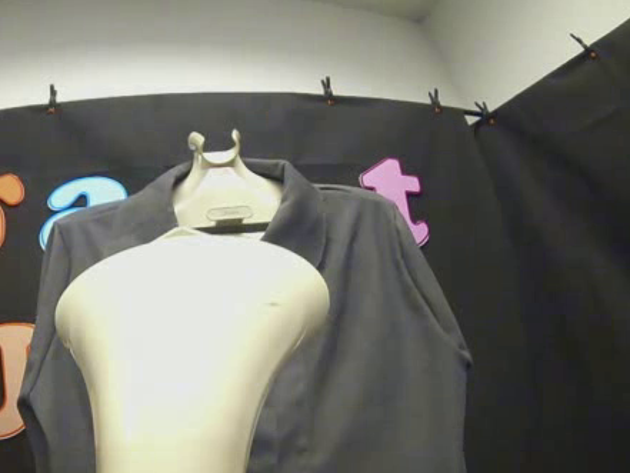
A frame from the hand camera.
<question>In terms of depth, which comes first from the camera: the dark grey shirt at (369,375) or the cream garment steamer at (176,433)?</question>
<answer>cream garment steamer</answer>
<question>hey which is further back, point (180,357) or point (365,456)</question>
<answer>point (365,456)</answer>
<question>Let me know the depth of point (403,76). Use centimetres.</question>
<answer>184.4</answer>
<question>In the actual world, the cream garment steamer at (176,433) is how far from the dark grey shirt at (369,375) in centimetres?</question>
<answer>38.0</answer>
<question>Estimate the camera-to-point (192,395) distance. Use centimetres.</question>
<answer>11.2</answer>
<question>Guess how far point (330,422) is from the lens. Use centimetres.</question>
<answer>42.5</answer>
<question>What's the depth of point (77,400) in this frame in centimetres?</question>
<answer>36.2</answer>
